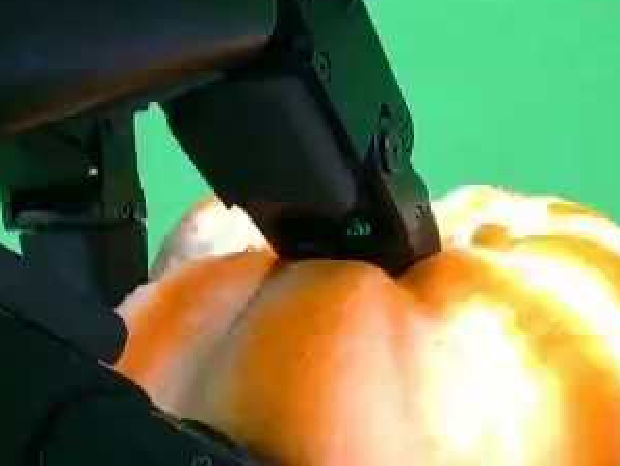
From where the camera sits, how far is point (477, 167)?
272 mm

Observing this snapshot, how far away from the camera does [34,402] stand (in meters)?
0.09

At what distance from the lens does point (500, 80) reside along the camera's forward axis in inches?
12.49

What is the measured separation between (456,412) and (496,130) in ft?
0.61

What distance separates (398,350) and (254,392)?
0.072 ft

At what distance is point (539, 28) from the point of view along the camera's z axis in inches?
13.65

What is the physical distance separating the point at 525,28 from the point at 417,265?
24.4 centimetres

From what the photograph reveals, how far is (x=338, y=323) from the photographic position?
4.68 inches

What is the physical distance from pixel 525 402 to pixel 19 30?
8.9cm

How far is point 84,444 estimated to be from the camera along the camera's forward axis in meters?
0.09

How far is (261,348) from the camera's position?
0.12 metres

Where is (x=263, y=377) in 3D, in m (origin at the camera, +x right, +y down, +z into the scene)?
(-0.007, 0.021, 0.118)

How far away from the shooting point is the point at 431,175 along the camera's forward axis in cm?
27.5

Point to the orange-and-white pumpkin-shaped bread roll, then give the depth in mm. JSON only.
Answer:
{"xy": [417, 383], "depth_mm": 119}

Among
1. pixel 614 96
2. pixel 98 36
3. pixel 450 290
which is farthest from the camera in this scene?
pixel 614 96

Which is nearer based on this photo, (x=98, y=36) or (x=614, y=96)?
(x=98, y=36)

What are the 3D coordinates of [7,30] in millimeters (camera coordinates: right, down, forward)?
(-24, -16, 65)
